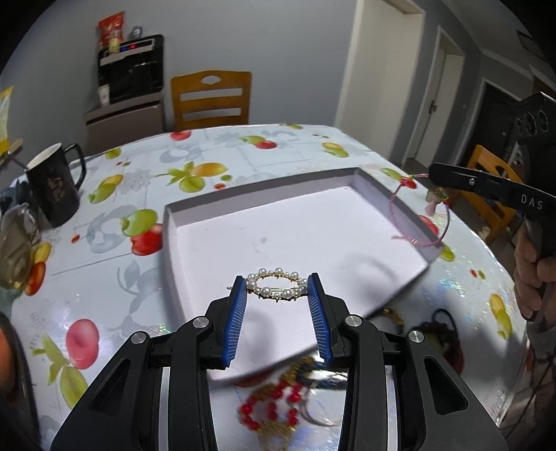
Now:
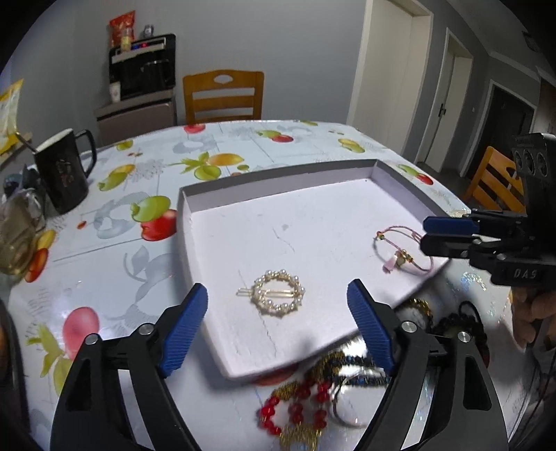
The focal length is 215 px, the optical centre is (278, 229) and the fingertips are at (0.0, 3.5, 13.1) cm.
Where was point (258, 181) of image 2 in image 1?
[239, 196]
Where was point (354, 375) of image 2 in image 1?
[324, 379]
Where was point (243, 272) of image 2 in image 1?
[223, 284]
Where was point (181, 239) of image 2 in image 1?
[167, 254]
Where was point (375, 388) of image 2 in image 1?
[343, 390]
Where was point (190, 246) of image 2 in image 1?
[177, 261]
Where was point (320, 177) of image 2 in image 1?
[300, 187]
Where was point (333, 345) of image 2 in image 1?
[306, 351]
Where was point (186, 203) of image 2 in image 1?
[171, 219]
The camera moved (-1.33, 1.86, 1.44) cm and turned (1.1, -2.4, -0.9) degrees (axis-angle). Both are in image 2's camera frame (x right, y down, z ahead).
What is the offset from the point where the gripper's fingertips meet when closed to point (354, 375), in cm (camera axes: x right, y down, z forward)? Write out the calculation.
Match in image 1: (324, 379)
Lens distortion: too large to triangulate
Depth by eye ≈ 12.0 cm
Right of the camera ≈ 5.4 cm
Down from the camera ≈ 10.4 cm
From the fingertips = (right, down, depth) - fingertips = (5.4, 10.4, 12.0) - (0.0, 3.5, 13.1) = (5.4, 6.9, -1.1) cm
Is that point where the fingertips would close? no
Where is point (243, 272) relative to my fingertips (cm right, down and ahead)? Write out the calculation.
Match in image 1: (223, 284)
Lens distortion: too large to triangulate
Depth by eye ≈ 17.9 cm
Right of the camera = (x - centre x) * depth / focal length = (243 - 278) * 17.9 / 215 = -2.9 cm
Down from the camera = (y - centre y) * depth / focal length = (272 - 229) * 17.9 / 215 = 3.6 cm
From the fingertips = (right, down, depth) - fingertips = (-2.9, 3.6, 17.9) - (0.0, 3.5, 13.1) = (-2.9, 0.1, 4.8) cm
Is that point where the fingertips would close? no
